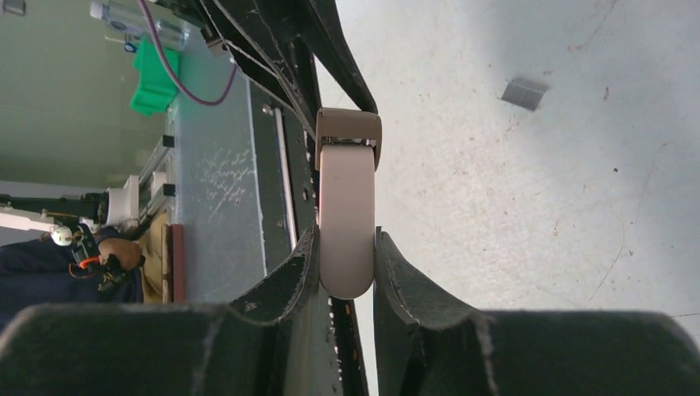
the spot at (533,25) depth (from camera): 23.1 cm
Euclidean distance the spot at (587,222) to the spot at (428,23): 19.9 cm
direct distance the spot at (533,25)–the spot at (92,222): 108.4 cm
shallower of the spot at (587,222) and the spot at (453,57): the spot at (587,222)
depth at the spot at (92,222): 93.3 cm
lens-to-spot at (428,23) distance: 29.6 cm
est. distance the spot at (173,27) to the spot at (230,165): 49.5 cm
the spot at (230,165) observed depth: 57.3 cm
